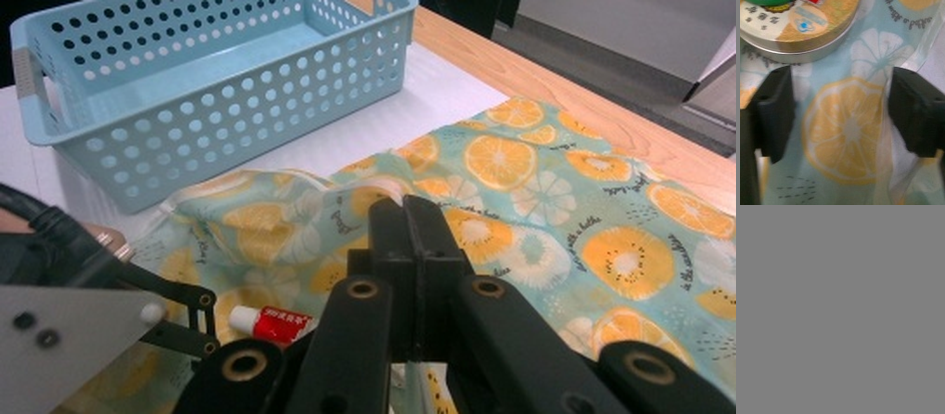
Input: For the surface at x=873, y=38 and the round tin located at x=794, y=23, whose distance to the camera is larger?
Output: My answer is the surface at x=873, y=38.
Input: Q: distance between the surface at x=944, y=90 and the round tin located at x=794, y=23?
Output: Approximately 8.9 centimetres.
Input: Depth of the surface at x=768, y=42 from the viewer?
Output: Close to 9.1 centimetres.
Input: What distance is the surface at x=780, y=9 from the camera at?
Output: 9.3 centimetres or so.
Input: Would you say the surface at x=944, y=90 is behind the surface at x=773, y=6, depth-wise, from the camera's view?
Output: yes
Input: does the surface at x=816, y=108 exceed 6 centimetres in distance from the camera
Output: yes
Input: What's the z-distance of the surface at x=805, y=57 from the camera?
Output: About 10.4 centimetres from the camera.
